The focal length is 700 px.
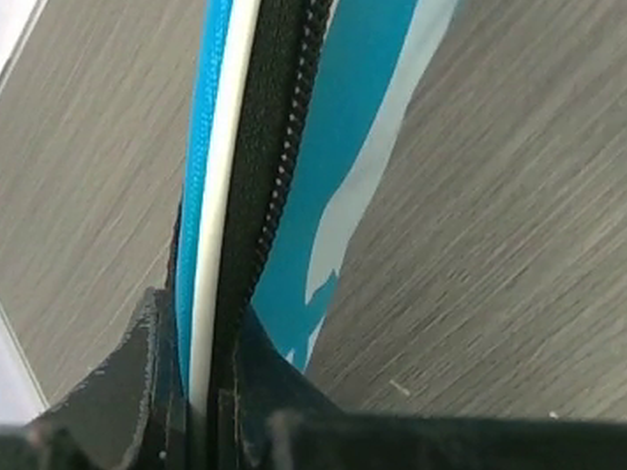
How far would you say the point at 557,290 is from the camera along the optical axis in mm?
291

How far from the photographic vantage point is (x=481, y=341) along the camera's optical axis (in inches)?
12.15

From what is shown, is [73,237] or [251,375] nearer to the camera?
[251,375]

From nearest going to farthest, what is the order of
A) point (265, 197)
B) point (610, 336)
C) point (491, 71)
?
point (265, 197) < point (610, 336) < point (491, 71)

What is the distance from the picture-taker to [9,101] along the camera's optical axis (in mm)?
511

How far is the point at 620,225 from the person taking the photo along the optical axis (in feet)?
0.913

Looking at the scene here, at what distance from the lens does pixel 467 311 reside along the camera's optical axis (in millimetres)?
312

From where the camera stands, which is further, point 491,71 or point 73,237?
point 73,237

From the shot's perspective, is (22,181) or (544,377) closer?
(544,377)

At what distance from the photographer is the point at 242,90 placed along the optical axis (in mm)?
81

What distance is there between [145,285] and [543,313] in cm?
23.7

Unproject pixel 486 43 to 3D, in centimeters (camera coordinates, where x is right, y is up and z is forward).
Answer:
(7.2, 8.1, 30.5)

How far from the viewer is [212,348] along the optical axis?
3.78 inches

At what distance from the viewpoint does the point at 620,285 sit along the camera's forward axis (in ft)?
0.914

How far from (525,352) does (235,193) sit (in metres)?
0.238

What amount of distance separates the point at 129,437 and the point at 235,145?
36 millimetres

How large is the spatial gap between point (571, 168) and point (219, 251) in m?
0.229

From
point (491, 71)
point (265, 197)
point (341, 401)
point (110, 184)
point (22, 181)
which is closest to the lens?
point (265, 197)

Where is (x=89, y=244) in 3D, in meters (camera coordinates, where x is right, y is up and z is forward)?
(-0.153, -0.007, 0.457)

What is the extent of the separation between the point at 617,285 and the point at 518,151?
0.212 feet

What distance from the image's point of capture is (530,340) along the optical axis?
0.976ft

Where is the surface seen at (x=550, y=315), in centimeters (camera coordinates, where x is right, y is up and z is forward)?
(9.3, -3.2, 29.3)

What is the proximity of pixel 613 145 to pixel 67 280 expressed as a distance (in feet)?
1.152
